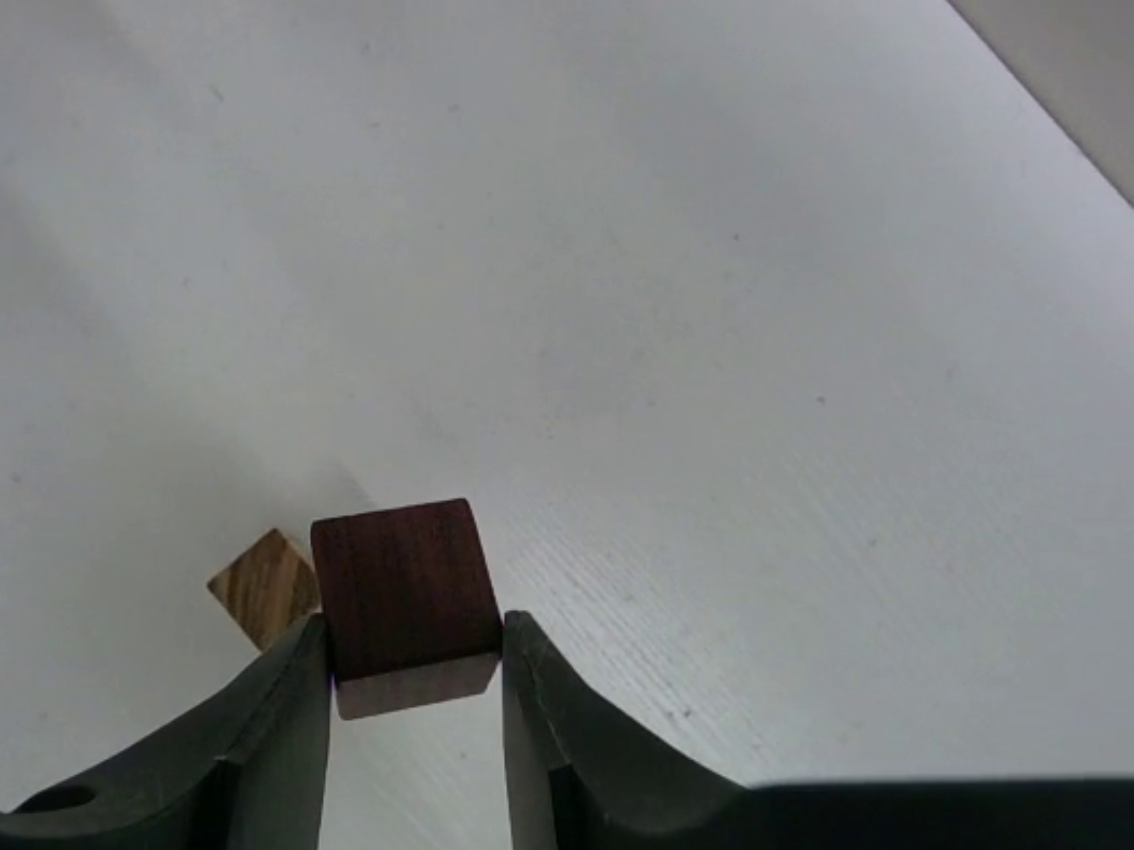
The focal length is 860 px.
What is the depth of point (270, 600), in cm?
27.1
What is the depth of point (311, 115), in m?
0.35
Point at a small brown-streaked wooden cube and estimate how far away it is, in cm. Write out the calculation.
Position in the image: (412, 615)
Opposite edges: (394, 510), (426, 702)
Apparent span = sqrt((426 - 394)^2 + (702 - 510)^2) = 195 px
Real span ≈ 3.5 cm
Depth = focal length * real span / apparent span = 860 * 3.5 / 195 = 15.4 cm
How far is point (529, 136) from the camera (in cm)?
35.0
